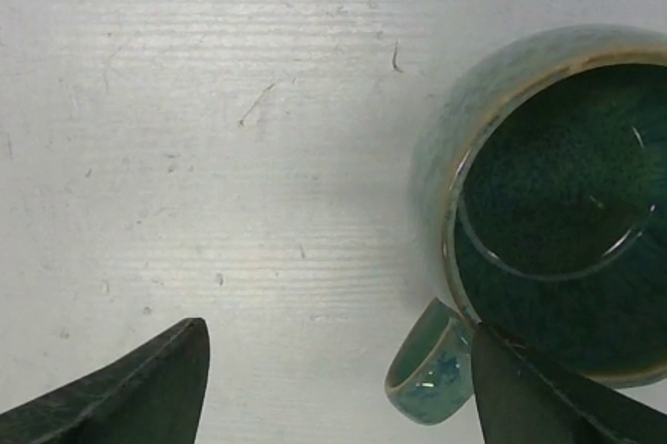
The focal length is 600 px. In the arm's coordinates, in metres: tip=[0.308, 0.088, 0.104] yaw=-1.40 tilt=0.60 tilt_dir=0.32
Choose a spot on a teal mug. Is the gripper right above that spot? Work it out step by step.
Teal mug: at (605, 187)
Going straight down, the gripper lands at: (367, 236)
Offset right in the picture ≈ 0.090 m
Offset up in the picture ≈ 0.025 m
Picture right, in the arm's axes = (cos(yaw), sin(yaw)) = (cos(-1.40), sin(-1.40)) = (0.170, -0.985)
Picture up, in the arm's axes = (-sin(yaw), cos(yaw)) = (0.985, 0.170)
Move = offset right × picture right + offset up × picture up = 0.090 × (0.170, -0.985) + 0.025 × (0.985, 0.170) = (0.040, -0.084) m
Target = tip + move = (0.308, 0.088) + (0.040, -0.084) = (0.348, 0.004) m
Distance to move = √(0.040² + (-0.084)²) = 0.093 m
Lined up (within 0.02 m)? 0.093 ≥ 0.02, so no
